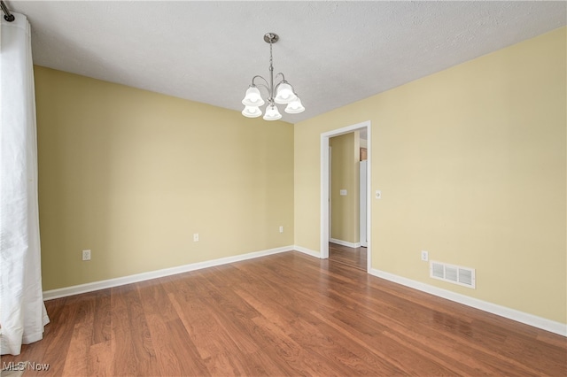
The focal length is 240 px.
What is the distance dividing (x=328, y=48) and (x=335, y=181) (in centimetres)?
353

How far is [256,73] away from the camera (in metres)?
2.75

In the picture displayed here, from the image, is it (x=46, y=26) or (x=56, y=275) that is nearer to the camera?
(x=46, y=26)

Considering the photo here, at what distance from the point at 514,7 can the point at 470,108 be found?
36.8 inches

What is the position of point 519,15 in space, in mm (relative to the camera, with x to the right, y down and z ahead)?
(1868, -1370, 1878)

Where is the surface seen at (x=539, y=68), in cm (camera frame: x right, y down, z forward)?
(230, -108, 213)

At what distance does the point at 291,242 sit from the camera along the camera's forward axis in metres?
4.85

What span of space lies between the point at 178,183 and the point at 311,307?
8.16 ft

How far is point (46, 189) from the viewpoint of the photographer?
2.64 metres

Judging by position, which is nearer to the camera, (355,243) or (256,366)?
(256,366)

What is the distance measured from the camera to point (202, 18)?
6.21 ft

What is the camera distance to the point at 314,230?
446cm

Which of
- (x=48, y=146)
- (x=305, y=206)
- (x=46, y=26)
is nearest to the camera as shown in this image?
(x=46, y=26)

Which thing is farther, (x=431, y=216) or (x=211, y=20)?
(x=431, y=216)

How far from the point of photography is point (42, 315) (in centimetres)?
209

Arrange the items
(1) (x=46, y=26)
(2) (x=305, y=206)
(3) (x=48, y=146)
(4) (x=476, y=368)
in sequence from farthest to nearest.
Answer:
(2) (x=305, y=206), (3) (x=48, y=146), (1) (x=46, y=26), (4) (x=476, y=368)

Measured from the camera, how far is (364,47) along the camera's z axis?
2.28 m

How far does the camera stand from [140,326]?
2.14 metres

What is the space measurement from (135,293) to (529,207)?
4.21 meters

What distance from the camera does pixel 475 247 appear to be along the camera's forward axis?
250cm

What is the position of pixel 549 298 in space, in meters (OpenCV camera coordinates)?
(2.32, 0.96, 2.07)

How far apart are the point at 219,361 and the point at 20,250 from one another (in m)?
1.74

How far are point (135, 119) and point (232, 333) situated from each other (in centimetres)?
291
